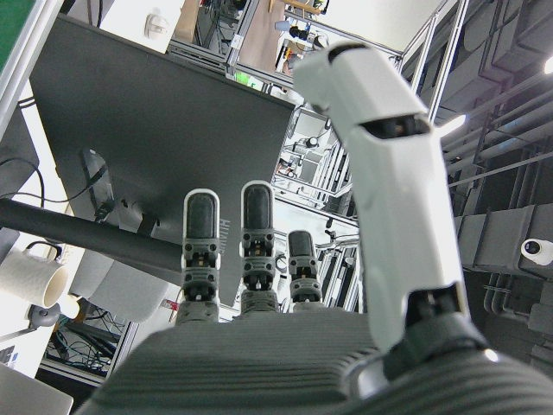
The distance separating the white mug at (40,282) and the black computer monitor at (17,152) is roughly 9 in.
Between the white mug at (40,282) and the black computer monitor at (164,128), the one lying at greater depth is the white mug.
